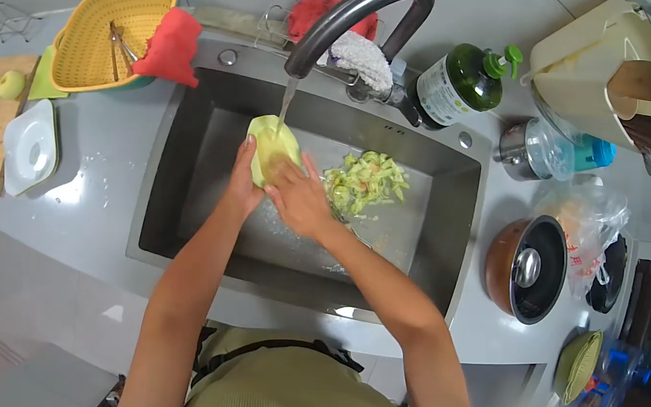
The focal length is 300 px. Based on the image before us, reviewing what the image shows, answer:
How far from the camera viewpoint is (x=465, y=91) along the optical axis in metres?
0.396

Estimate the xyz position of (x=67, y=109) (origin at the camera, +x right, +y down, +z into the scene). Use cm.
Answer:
(-51.8, -20.9, 41.2)

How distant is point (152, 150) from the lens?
458mm

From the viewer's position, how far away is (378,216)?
757 millimetres

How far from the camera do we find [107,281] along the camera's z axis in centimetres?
42.8

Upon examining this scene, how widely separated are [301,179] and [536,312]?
0.605m

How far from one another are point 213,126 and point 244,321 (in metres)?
0.461

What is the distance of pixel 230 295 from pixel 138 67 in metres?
0.424

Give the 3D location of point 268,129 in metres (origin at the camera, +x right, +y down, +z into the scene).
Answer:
(-0.097, -0.130, 0.500)

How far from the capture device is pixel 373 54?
370 millimetres

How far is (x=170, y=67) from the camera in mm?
392

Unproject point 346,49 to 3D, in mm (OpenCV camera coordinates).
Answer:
(34, -206, 360)

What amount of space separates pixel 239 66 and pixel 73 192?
40.7 centimetres

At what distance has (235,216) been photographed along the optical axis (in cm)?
44.1

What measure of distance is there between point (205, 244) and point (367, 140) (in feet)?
1.643

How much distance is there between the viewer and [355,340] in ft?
1.716

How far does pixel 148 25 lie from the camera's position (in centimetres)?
44.3

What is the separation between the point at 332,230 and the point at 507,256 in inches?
14.40
